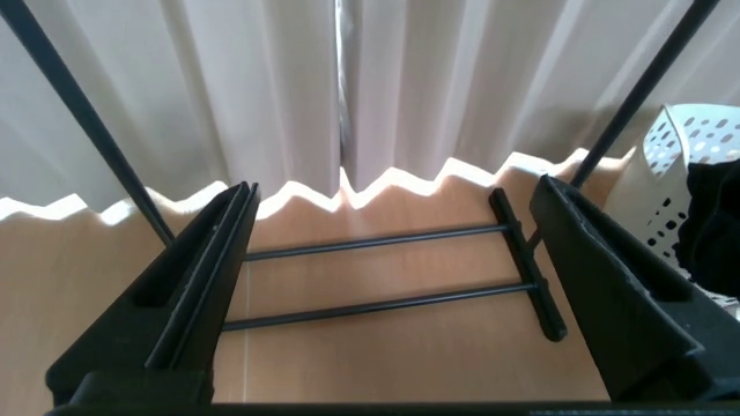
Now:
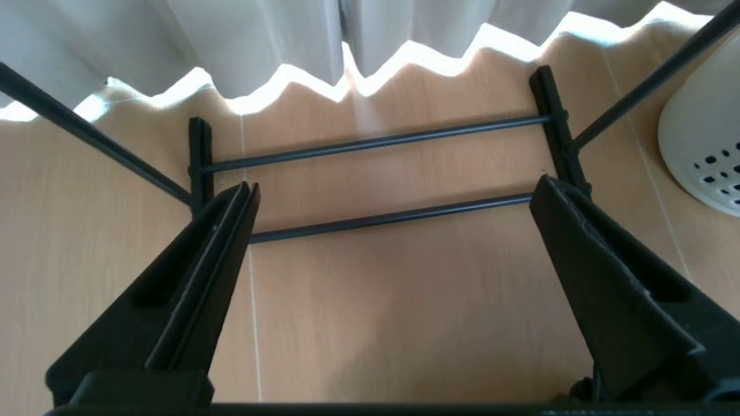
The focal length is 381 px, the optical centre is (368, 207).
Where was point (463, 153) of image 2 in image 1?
[438, 254]
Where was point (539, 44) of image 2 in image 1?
[493, 173]
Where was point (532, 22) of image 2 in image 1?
[486, 157]
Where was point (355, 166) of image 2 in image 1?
[347, 264]
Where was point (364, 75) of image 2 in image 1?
[356, 191]
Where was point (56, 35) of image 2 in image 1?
hidden
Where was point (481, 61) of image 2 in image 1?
[449, 185]
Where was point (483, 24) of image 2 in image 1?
[449, 158]
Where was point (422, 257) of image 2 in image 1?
[407, 343]
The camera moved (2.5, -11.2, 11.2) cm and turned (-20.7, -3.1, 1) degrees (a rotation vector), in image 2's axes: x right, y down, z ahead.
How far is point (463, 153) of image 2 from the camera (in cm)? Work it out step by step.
In image 1: (438, 254)
Lens distortion: small
Without the rotation = (438, 254) rotated by (20.7, 3.1, -1) degrees = (461, 113)
Disparity in y = 113 - 153 = -40 px
Pixels from centre = 113 - 207 = -94 px
Depth = (focal length * move down - pixels from centre * move ahead) / disparity = (381 * (-11.2) - (-94) * 11.2) / (-40) = (-4267.2 - (-1052.8)) / (-40) = -3214.4 / (-40) = 80.4 cm
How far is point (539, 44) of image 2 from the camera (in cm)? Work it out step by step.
In image 1: (493, 173)
Lens distortion: small
Without the rotation = (493, 173) rotated by (20.7, 3.1, -1) degrees = (530, 18)
Disparity in y = 18 - 44 = -26 px
Pixels from centre = 18 - 207 = -189 px
Depth = (focal length * move down - pixels from centre * move ahead) / disparity = (381 * (-11.2) - (-189) * 11.2) / (-26) = (-4267.2 - (-2116.8)) / (-26) = -2150.4 / (-26) = 82.7 cm
